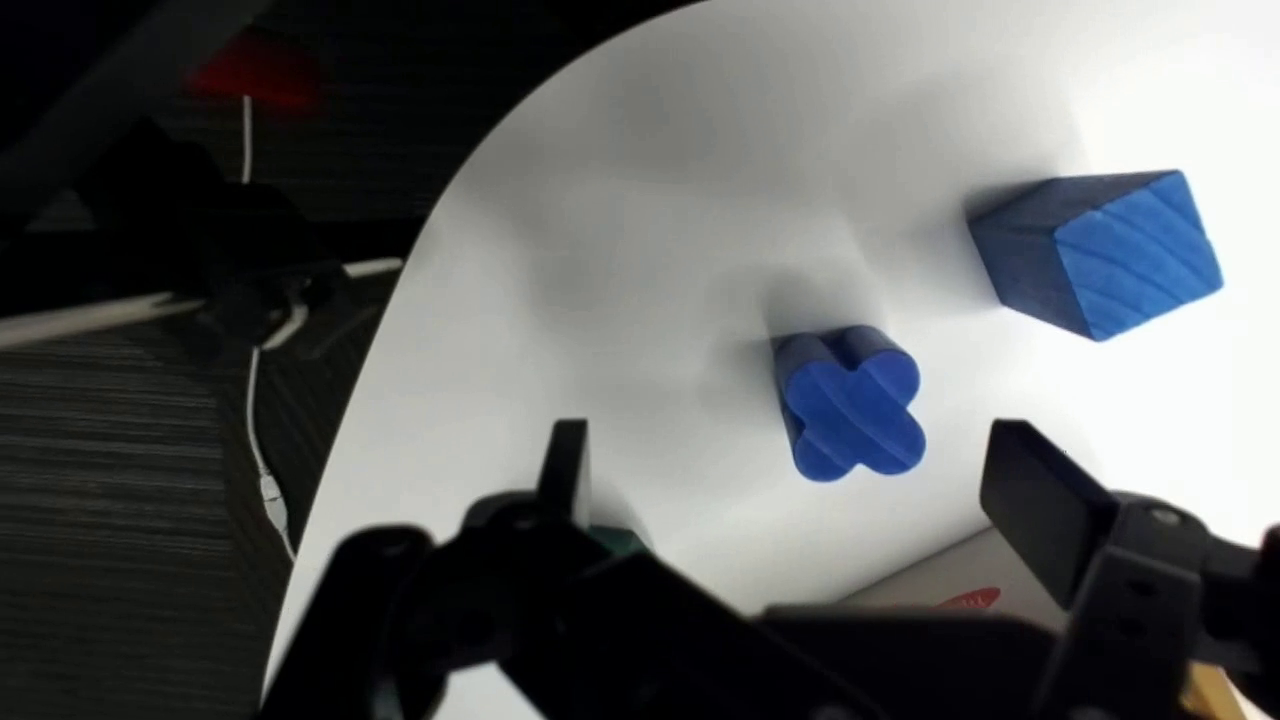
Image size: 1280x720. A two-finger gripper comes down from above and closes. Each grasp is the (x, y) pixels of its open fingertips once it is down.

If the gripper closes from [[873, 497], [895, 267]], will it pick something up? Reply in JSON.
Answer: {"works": true}

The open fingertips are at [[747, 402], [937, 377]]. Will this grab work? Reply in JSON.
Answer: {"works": true}

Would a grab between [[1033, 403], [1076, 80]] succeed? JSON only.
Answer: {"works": true}

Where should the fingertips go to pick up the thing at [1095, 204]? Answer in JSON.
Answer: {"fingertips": [[1005, 129], [1137, 366]]}

